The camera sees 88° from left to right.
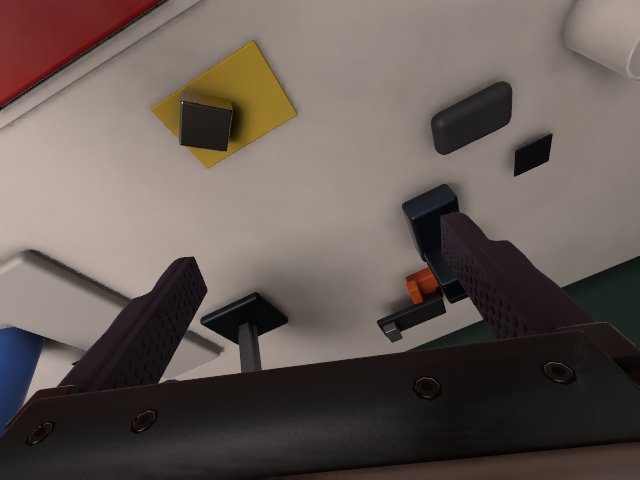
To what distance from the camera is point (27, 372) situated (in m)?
0.516

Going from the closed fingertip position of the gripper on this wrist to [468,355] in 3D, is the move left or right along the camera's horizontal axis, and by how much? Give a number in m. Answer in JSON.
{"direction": "right", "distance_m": 0.028}

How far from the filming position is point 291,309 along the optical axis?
0.697 meters

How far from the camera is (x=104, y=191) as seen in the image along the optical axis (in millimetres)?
406

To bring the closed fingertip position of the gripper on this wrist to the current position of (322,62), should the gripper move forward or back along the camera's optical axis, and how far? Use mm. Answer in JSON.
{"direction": "forward", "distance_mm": 205}

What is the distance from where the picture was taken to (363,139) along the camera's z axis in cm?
43.9

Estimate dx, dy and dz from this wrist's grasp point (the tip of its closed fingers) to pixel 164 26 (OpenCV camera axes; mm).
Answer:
(-140, -200, 150)

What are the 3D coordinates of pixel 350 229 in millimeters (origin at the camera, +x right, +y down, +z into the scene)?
(51, -18, 560)

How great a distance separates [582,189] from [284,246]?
1.877 ft

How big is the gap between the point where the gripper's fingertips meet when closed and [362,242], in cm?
44.7

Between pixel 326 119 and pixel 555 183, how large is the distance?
46.1 cm

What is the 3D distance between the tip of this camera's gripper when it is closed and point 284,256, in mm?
423

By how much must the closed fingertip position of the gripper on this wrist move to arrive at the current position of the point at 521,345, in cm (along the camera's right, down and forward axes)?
(3.7, 1.2, -9.3)

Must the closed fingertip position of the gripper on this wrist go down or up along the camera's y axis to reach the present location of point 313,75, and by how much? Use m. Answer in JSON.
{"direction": "up", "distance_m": 0.186}

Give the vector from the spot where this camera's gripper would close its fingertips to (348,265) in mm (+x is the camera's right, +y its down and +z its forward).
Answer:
(55, 42, 480)

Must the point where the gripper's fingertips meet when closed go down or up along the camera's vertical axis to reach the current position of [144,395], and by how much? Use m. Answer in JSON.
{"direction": "down", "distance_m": 0.024}

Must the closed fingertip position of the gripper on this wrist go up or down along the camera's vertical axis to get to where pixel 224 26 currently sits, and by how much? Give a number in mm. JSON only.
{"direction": "up", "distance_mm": 207}

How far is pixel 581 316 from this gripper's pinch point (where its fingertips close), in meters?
0.098

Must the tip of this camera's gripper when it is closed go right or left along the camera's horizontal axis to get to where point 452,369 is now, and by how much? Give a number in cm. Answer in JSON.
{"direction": "right", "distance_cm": 2.4}

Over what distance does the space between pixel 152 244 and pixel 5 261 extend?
0.570 feet
